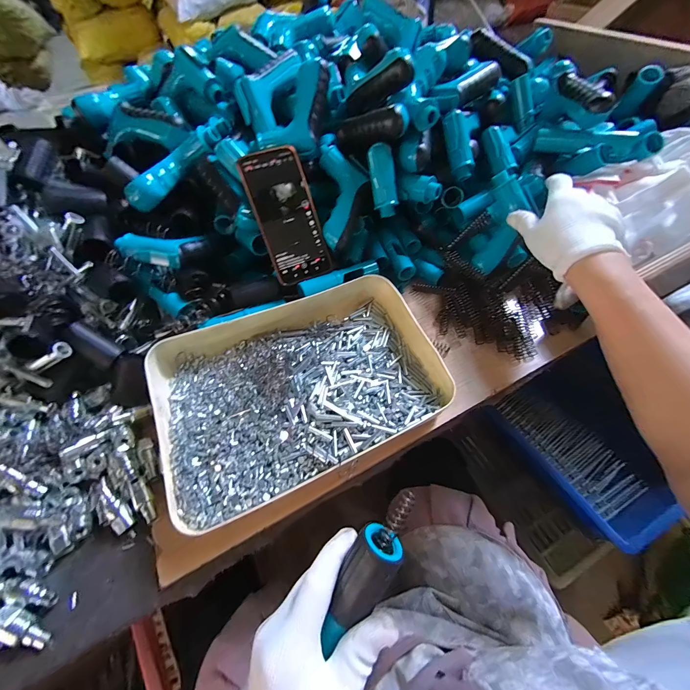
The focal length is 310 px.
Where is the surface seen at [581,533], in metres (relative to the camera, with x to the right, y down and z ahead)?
(0.436, 0.346, 0.576)

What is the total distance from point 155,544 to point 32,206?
0.48m

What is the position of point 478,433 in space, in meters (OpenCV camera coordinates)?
(0.289, 0.191, 0.677)

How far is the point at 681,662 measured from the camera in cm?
19.1

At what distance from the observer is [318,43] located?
50.2 centimetres

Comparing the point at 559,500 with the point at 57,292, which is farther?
the point at 559,500

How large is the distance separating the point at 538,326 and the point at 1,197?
28.79 inches

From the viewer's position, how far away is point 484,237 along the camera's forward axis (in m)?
0.48

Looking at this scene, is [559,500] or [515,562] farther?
[559,500]

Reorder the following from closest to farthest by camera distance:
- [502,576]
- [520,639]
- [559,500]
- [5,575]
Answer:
[5,575], [520,639], [502,576], [559,500]

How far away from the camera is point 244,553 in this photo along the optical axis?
33.7 centimetres

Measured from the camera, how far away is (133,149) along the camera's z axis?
1.439ft

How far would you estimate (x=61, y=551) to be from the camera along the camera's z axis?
1.078ft

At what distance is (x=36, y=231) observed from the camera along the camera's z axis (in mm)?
377

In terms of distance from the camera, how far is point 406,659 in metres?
0.31

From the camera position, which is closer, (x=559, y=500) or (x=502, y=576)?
(x=502, y=576)

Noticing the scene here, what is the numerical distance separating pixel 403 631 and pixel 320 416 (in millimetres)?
264

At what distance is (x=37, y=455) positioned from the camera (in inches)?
13.96

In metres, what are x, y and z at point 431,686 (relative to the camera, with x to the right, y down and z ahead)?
(0.070, 0.274, 0.251)

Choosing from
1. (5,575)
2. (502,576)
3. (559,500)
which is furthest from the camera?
(559,500)

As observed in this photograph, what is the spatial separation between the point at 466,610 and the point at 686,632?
241 millimetres

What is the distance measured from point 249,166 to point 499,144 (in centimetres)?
36.9

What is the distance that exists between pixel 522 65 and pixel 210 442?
71.6cm
